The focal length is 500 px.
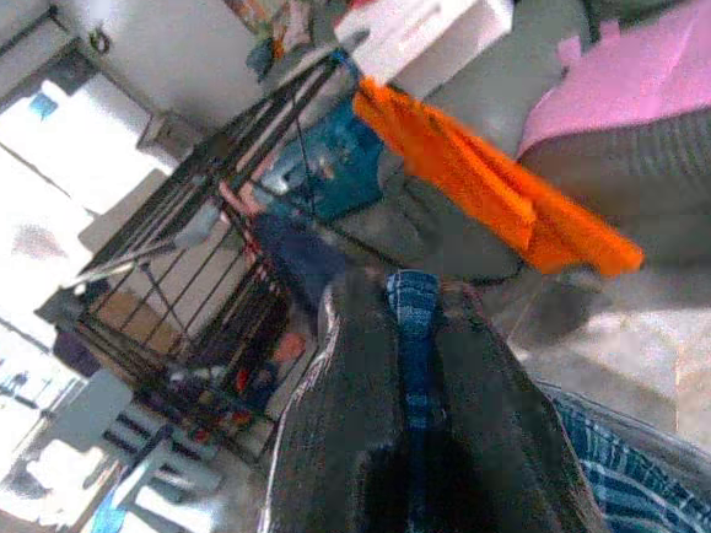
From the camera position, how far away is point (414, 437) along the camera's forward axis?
6.8 centimetres

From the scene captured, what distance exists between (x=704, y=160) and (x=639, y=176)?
100mm

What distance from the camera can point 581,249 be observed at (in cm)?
82.4

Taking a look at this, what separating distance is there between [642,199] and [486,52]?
50.8cm

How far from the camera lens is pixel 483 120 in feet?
3.206

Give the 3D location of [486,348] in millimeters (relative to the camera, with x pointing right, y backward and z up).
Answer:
(19, -70, -12)

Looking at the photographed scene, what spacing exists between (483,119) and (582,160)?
0.206 m

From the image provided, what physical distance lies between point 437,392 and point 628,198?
96.9cm

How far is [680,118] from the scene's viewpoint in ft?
2.439

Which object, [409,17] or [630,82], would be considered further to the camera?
[409,17]

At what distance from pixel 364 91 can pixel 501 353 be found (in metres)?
0.978

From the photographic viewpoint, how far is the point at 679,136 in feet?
2.494

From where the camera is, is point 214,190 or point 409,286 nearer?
point 409,286

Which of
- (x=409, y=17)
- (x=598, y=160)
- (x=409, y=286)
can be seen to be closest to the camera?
(x=409, y=286)

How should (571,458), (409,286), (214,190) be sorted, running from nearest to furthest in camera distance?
(571,458) → (409,286) → (214,190)

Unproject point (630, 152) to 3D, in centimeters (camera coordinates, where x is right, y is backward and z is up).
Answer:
(46.2, -82.5, 19.1)

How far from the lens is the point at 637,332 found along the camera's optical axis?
103.0 cm

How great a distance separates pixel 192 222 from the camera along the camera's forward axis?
68.1cm

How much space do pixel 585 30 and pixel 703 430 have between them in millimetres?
892

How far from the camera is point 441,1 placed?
3.567 ft

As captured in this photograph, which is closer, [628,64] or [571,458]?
[571,458]

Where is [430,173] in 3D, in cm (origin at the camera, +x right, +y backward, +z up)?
(14.2, -94.5, 17.6)

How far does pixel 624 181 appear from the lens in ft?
2.848
